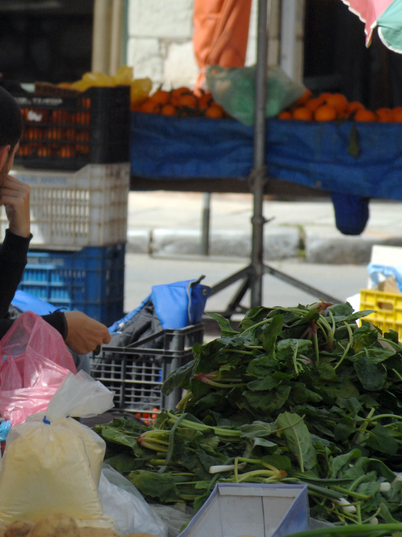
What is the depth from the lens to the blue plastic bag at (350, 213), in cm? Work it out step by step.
Edge pixels: (350, 194), (350, 235)
Real size across the view ≈ 22.9 cm
Size in the image = 235 − 194 = 41 px
Focal length ≈ 1860 px
Distance = focal length × real size ÷ size in the image = 1860 × 22.9 ÷ 41 = 1038.9 cm
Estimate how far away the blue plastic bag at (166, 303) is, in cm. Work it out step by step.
Edge pixels: (108, 328), (205, 306)
Real size across the view ≈ 36.3 cm
Size in the image = √((205 − 108)² + (328 − 306)²) = 99 px
Distance = focal length × real size ÷ size in the image = 1860 × 36.3 ÷ 99 = 682.0 cm
